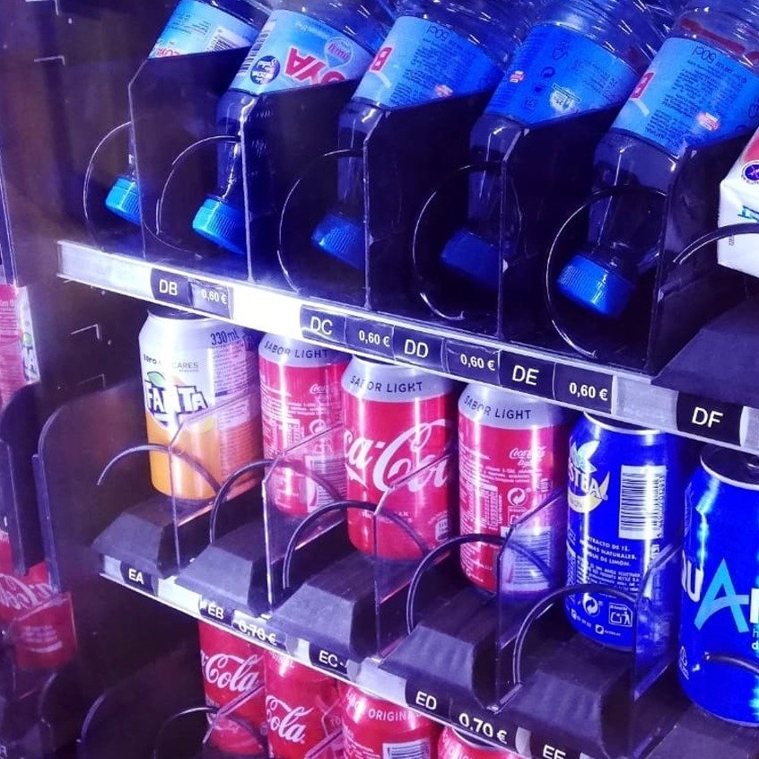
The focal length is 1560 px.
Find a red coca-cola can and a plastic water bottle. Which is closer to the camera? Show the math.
Red coca-cola can: pixel (397, 456), depth ≈ 82.3 cm
Plastic water bottle: pixel (710, 86), depth ≈ 70.3 cm
Depths: 70.3 < 82.3
Closer to the camera: plastic water bottle
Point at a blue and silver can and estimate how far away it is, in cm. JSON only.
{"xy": [752, 579], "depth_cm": 70.6}
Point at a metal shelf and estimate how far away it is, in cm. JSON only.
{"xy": [719, 425], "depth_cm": 66.4}
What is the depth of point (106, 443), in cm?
92.6
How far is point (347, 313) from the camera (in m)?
0.74
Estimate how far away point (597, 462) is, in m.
0.75
